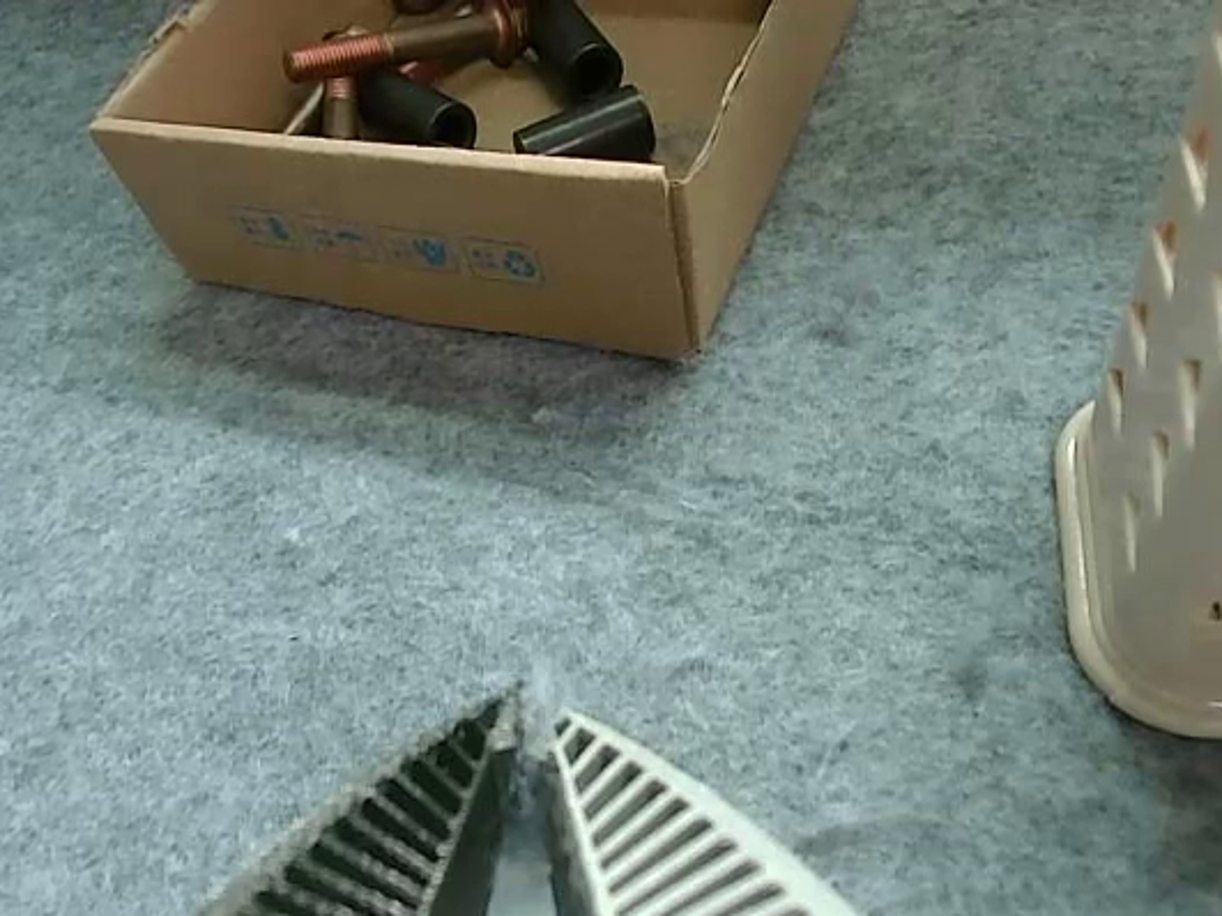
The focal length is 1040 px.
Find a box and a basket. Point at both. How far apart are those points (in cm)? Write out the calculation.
Box: pixel (493, 229), depth ≈ 22.3 cm
Basket: pixel (1211, 463), depth ≈ 13.5 cm
Offset across the image ≈ 11.4 cm
Depth offset = 22.3 − 13.5 = 8.8 cm
Distance = √(offset across the image² + depth offset²) = √(11.4² + 8.8²) = 14.4 cm
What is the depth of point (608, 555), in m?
0.215
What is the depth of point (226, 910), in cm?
9.0
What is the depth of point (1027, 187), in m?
0.248
